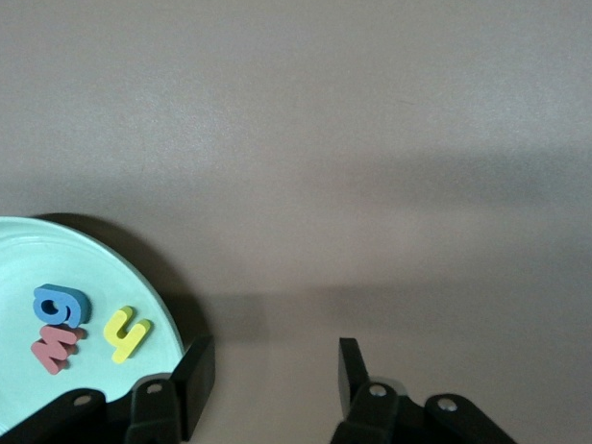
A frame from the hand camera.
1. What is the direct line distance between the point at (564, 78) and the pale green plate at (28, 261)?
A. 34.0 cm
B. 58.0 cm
A. 34.0 cm
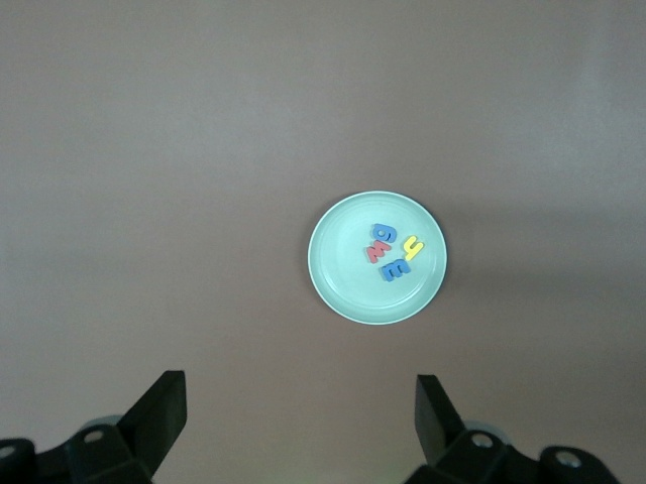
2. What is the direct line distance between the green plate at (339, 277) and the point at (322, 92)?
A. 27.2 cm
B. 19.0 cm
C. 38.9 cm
A. 27.2 cm
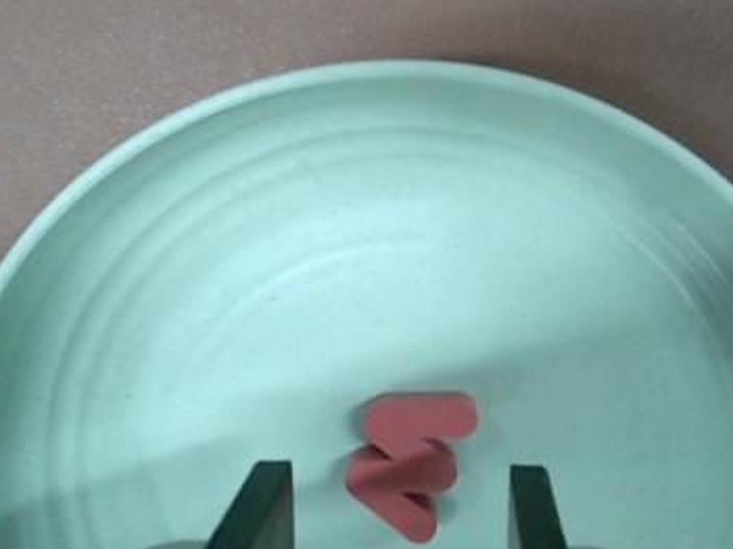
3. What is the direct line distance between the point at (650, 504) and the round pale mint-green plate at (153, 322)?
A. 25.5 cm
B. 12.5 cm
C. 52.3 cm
B. 12.5 cm
